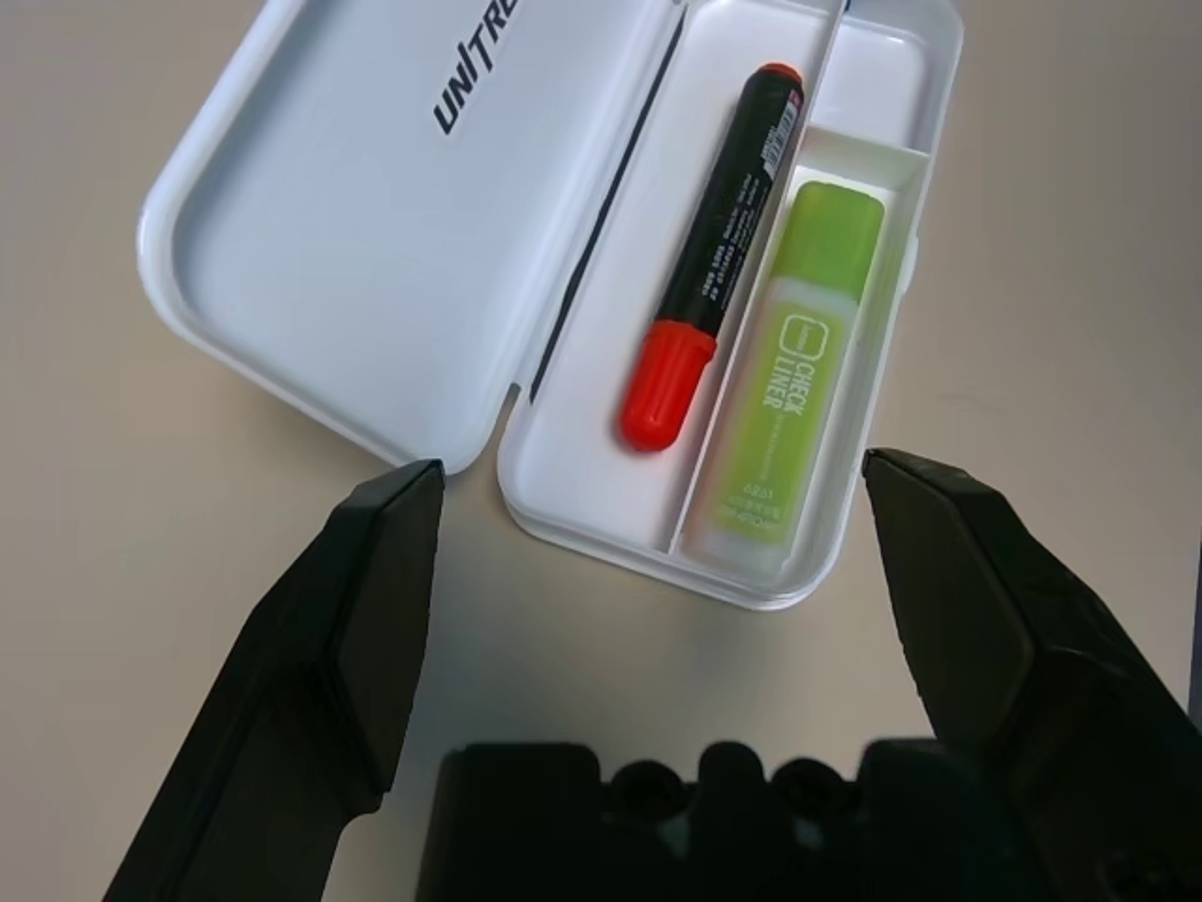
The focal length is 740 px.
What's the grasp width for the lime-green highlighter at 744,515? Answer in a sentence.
The true width of the lime-green highlighter at 744,515 is 2.5 centimetres.
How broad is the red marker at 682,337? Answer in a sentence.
The true width of the red marker at 682,337 is 1.7 centimetres.
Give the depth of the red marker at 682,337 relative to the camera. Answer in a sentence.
The scene depth at the red marker at 682,337 is 19.1 centimetres.
